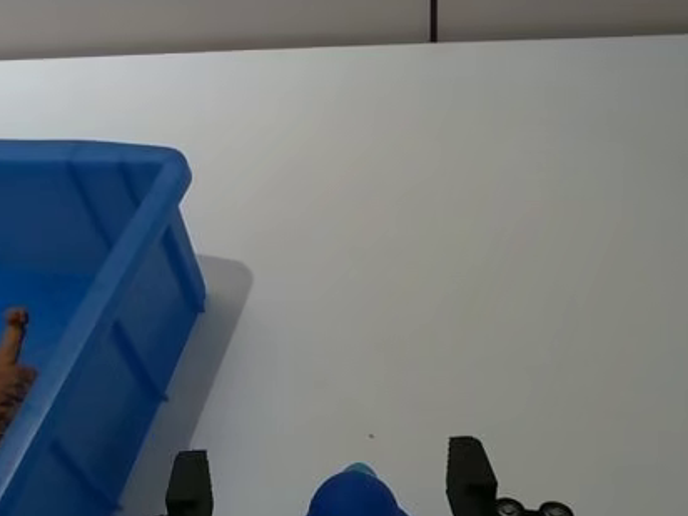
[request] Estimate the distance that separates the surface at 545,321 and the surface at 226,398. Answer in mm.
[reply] Approximately 135 mm
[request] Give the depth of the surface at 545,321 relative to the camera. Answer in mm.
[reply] Approximately 276 mm
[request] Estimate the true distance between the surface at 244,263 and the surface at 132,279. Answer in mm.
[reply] Approximately 97 mm
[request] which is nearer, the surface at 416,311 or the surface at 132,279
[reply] The surface at 132,279
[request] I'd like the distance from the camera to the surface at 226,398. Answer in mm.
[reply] Approximately 260 mm
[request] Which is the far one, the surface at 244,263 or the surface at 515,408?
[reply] The surface at 244,263
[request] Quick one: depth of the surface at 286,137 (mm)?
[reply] Approximately 384 mm
